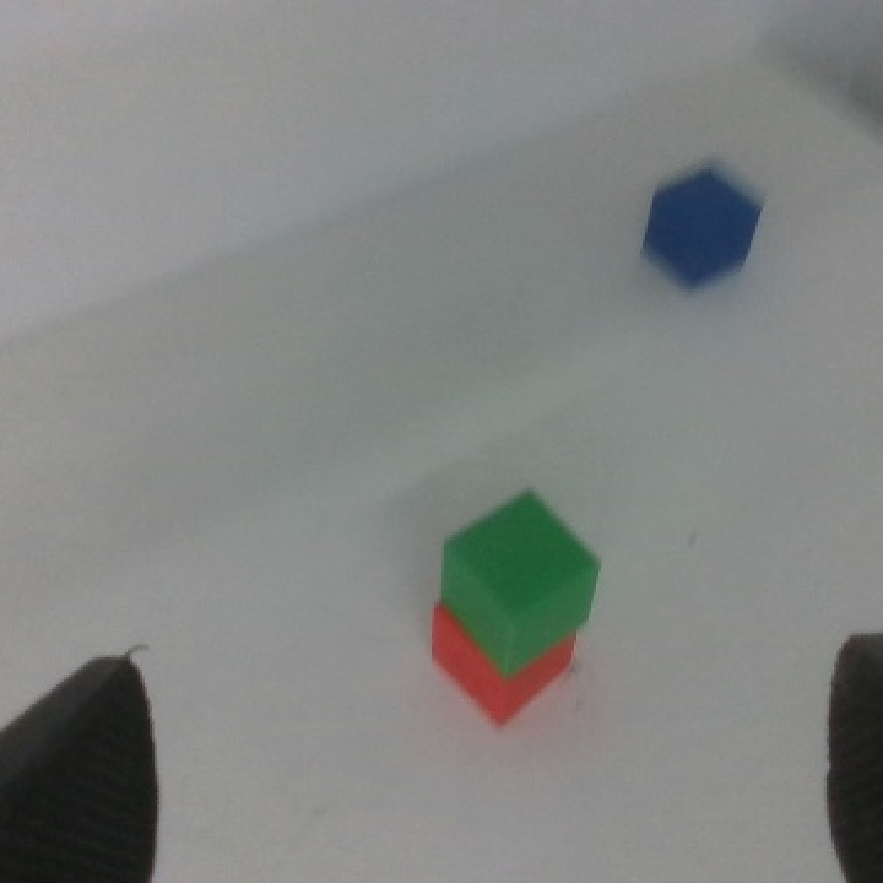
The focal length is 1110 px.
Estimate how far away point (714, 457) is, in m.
0.636
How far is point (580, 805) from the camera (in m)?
0.511
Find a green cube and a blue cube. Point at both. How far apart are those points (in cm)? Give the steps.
Green cube: at (518, 580), depth: about 47.1 cm
Blue cube: at (705, 217), depth: about 71.0 cm
Gap in the image plane: about 24.2 cm
Depth gap = 71.0 - 47.1 = 23.9 cm
Total distance = sqrt(gap in the image plane^2 + depth gap^2) = sqrt(24.2^2 + 23.9^2) = 34.0 cm
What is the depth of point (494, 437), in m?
0.648
